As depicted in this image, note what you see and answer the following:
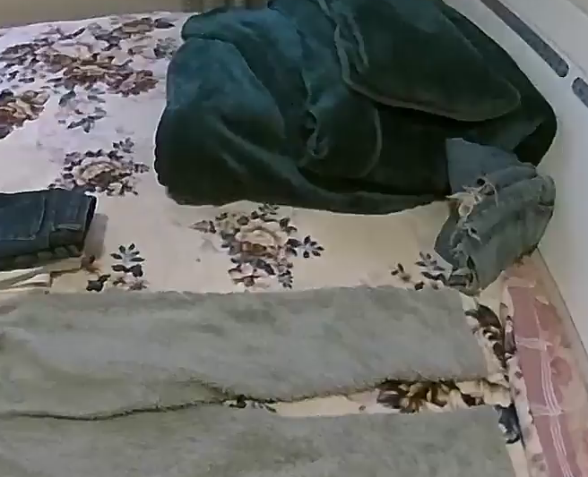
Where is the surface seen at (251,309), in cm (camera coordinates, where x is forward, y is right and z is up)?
(90.5, -7.0, -11.7)

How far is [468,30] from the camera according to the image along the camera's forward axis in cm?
130.4

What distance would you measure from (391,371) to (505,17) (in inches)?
40.64

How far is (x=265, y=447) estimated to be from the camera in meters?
0.717

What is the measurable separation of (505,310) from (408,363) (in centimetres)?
26.4

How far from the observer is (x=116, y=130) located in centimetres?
121.9

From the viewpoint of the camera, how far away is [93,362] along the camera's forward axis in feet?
2.515

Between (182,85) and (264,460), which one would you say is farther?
(182,85)

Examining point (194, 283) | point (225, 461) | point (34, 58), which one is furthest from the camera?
point (34, 58)

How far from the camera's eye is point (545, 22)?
1.163 meters

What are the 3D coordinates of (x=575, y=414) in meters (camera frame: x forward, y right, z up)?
(0.854, 0.510, -0.280)

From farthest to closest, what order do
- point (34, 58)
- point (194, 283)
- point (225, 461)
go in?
point (34, 58) → point (194, 283) → point (225, 461)

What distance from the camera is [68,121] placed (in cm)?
123.5

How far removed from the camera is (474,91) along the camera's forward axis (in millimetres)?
1079

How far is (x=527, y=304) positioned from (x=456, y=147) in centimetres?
32.9

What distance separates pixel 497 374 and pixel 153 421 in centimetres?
57.1

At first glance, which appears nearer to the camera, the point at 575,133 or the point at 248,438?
the point at 248,438

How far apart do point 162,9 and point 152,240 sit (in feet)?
4.287

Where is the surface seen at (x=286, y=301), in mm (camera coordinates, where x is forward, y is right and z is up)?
(927, -13, -105)

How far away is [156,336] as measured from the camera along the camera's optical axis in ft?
2.732

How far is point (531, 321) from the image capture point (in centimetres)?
97.7

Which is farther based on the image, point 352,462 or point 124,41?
point 124,41

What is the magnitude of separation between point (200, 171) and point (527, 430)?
74.2 cm
